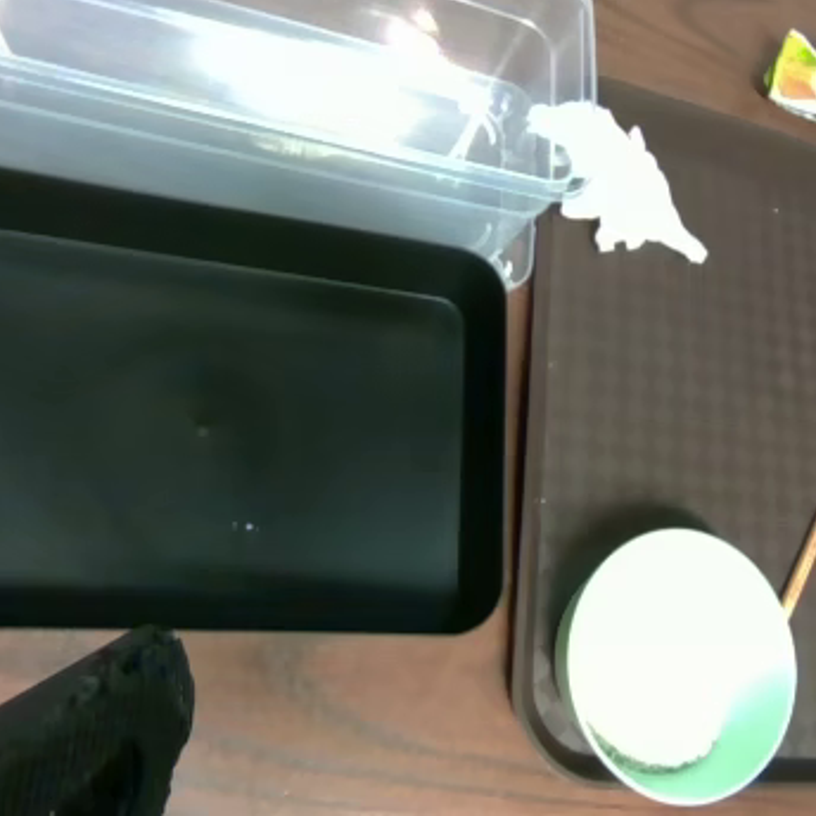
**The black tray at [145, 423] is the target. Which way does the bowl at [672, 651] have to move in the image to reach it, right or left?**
left

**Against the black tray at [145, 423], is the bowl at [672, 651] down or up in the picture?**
down

